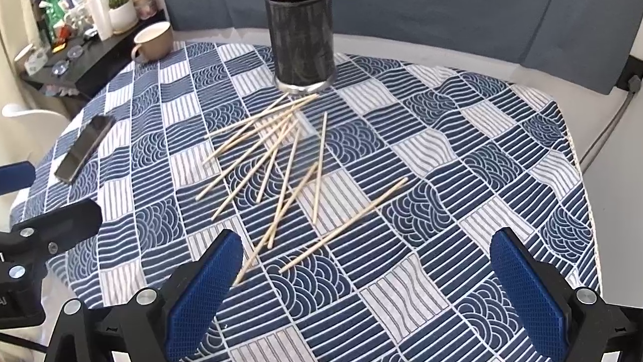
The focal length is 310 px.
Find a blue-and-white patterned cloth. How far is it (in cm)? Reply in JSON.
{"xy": [392, 339], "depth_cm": 25.0}
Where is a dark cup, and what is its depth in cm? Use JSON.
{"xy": [298, 10], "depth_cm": 40.4}
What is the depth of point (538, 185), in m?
0.380
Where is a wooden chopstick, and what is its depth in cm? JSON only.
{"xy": [336, 231], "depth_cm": 33.3}
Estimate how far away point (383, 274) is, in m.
0.299
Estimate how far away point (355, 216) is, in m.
0.346
